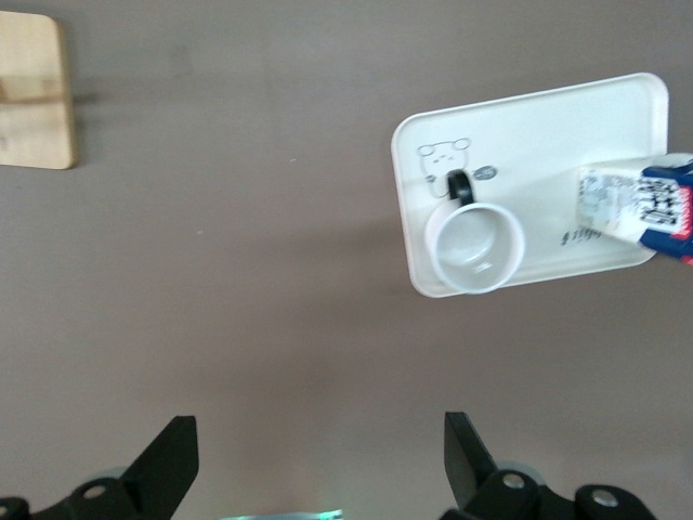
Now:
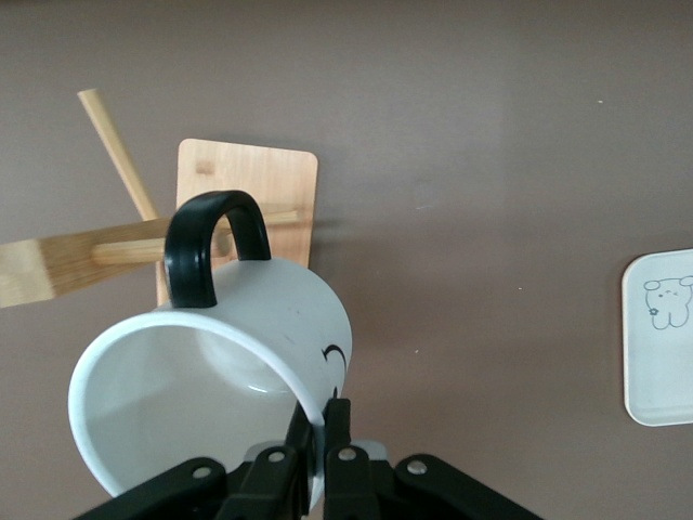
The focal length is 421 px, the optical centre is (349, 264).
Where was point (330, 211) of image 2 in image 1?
[88, 84]
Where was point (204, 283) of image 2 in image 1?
moved
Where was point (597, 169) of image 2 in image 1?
[355, 25]
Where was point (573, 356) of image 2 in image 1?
[356, 230]
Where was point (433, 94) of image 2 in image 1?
out of view
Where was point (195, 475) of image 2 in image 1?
on the gripper
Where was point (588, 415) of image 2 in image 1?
[379, 290]
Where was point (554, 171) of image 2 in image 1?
[311, 29]
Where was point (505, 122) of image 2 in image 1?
out of view
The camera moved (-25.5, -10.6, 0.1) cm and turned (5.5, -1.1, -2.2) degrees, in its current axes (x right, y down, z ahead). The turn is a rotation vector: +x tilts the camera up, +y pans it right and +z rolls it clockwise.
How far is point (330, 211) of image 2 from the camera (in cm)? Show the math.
Same point in image 1: (88, 84)
Lens distortion: small
Corrected for the turn = (88, 84) rotated by (-5.5, 1.1, 2.2) degrees = (114, 123)
Parallax in x = 114 − 330 = -216 px
Pixels from centre = 114 − 349 = -235 px
Depth = (focal length × move right − pixels from centre × move ahead) / parallax = (421 × (-25.5) − (-235) × 0.1) / (-216) = (-10735.5 − (-23.5)) / (-216) = -10712 / (-216) = 49.6 cm
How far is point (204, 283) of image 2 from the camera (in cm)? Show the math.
Same point in image 1: it moved, so can't triangulate
Estimated depth ≈ 13.4 cm
